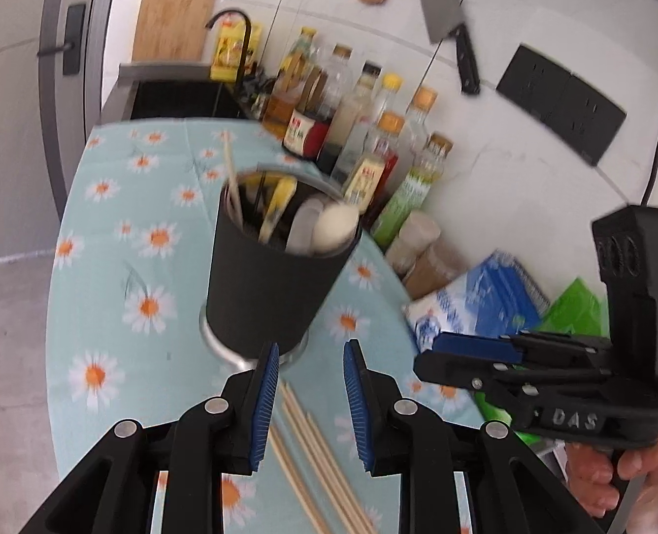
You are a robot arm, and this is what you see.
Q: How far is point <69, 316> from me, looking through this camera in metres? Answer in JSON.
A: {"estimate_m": 0.232}
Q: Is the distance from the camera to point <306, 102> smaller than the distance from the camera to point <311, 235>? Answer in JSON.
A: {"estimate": false}
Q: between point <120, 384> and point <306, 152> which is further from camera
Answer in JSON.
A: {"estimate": "point <306, 152>"}
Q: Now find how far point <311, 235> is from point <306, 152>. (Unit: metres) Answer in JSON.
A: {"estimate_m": 0.410}
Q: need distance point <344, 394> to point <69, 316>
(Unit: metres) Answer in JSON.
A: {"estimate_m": 0.312}
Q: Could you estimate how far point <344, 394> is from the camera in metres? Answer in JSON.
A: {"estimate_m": 0.303}
